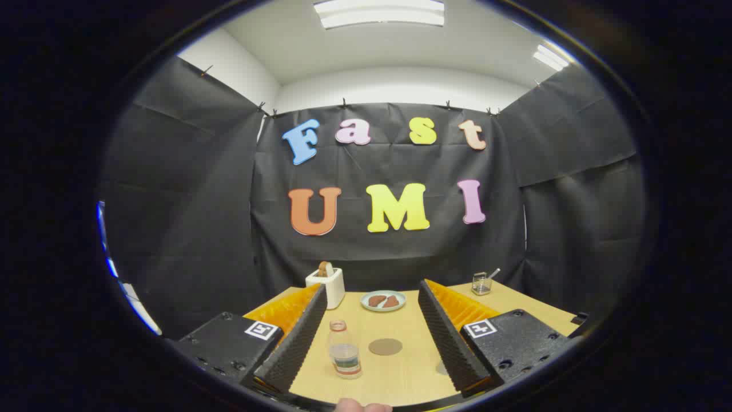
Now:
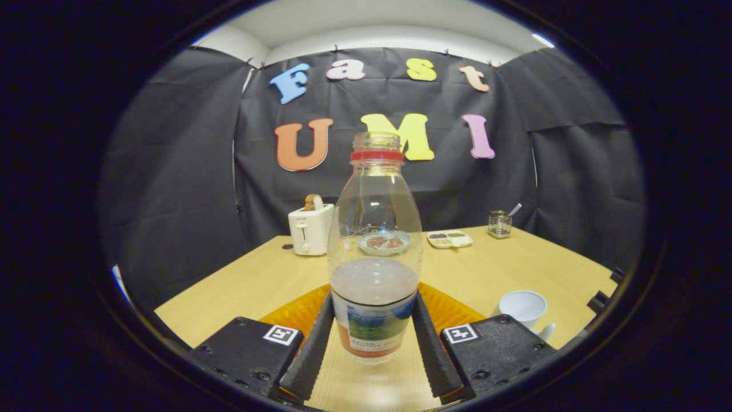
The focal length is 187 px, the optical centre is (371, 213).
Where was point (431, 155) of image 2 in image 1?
[427, 225]
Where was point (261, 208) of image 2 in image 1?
[275, 262]
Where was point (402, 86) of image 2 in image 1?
[404, 152]
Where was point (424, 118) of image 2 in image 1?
[422, 187]
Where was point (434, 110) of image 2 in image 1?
[432, 177]
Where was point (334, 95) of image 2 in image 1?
[342, 162]
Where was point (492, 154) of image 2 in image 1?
[482, 218]
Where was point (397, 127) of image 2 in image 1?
[397, 198]
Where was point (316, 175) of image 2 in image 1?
[326, 240]
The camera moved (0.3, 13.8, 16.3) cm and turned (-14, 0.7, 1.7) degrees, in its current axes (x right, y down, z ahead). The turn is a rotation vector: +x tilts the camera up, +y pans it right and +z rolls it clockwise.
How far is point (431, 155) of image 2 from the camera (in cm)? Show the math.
Same point in image 1: (427, 225)
Lens distortion: too large to triangulate
Depth by eye ≈ 86.7 cm
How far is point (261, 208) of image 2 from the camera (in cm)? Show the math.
Same point in image 1: (275, 262)
Lens distortion: too large to triangulate
Depth by eye ≈ 87.6 cm
